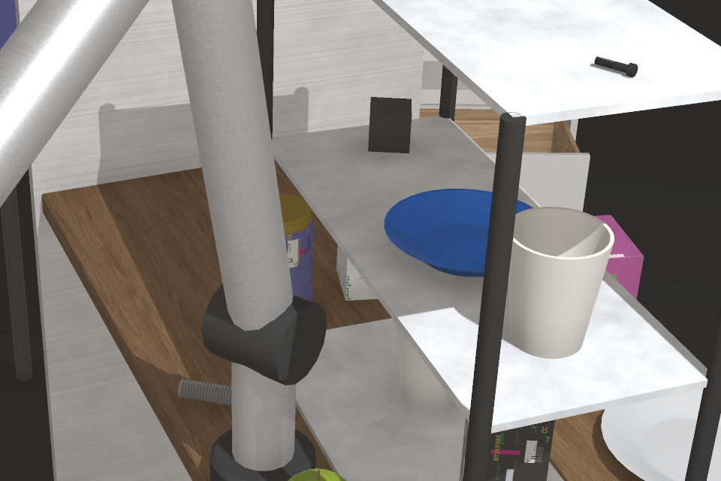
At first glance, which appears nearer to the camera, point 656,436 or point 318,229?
point 656,436

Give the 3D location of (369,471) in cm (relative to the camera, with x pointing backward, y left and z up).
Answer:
(-135.1, -0.8, -22.3)

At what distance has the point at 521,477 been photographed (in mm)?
1109

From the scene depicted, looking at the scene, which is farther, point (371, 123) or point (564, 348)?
point (371, 123)

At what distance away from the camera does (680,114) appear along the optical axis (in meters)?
3.678

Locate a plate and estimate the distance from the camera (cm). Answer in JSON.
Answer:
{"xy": [444, 228], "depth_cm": 126.1}

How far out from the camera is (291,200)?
155.7 centimetres

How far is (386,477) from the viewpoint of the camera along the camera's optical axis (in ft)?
4.412

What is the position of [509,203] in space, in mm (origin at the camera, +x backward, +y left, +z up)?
(-913, -97, 24)

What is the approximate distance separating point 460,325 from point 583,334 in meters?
0.100

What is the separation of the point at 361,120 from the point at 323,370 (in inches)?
23.05

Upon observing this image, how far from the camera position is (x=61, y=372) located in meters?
1.970

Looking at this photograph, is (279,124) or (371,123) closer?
(371,123)

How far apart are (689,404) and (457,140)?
0.369 meters

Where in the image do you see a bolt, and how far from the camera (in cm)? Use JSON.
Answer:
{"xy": [617, 66], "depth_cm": 95.8}

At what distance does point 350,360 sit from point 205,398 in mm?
171

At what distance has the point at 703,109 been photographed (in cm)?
371.5

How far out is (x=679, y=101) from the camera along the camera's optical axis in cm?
93.5

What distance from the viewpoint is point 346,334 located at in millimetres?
1557
